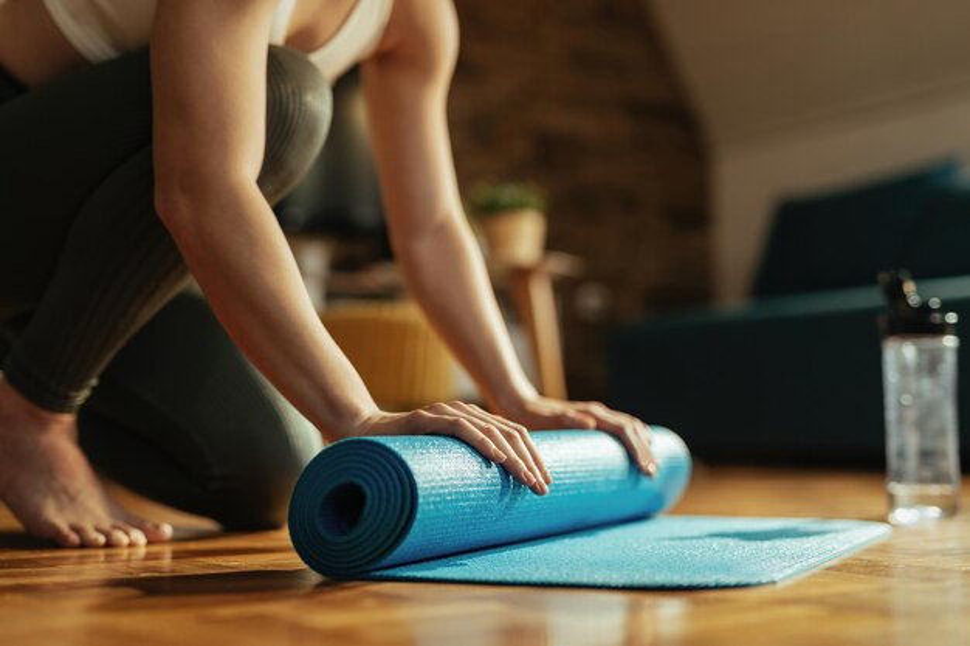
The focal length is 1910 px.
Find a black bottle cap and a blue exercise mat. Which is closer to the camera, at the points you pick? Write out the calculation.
Black bottle cap: pixel (911, 309), depth ~ 203.8 cm
Blue exercise mat: pixel (532, 530), depth ~ 175.2 cm
Compare the depths: 175.2 < 203.8
Answer: blue exercise mat
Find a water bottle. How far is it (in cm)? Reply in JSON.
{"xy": [919, 405], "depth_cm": 209.0}
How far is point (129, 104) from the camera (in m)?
1.809
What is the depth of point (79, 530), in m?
1.815
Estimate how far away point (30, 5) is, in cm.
187.4
